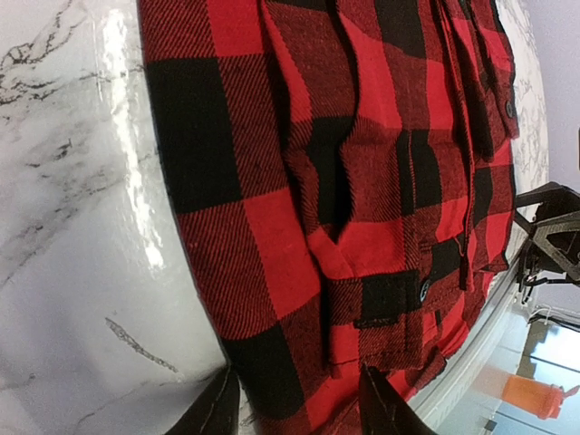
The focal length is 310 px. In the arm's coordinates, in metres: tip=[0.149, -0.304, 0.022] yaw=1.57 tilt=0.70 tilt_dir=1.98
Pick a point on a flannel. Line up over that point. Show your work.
Flannel: pixel (335, 133)
Going straight down, the gripper lands at: (287, 373)
Gap right in the image ≈ 0.020 m
Gap up in the image ≈ 0.080 m
Image right, in the arm's axes = (cos(yaw), sin(yaw)) = (cos(1.57), sin(1.57)) = (0.001, 1.000)
Image up, in the arm's axes = (-sin(yaw), cos(yaw)) = (-1.000, 0.001)
Move = gap right * image right + gap up * image up = 0.020 * (0.001, 1.000) + 0.080 * (-1.000, 0.001) = (-0.080, 0.020) m
New position = tip + move = (0.149, -0.304) + (-0.080, 0.020) = (0.069, -0.284) m
Distance to move = sqrt((-0.080)^2 + 0.020^2) = 0.082 m
Lined up already (within 0.02 m)? 0.082 >= 0.02, so no
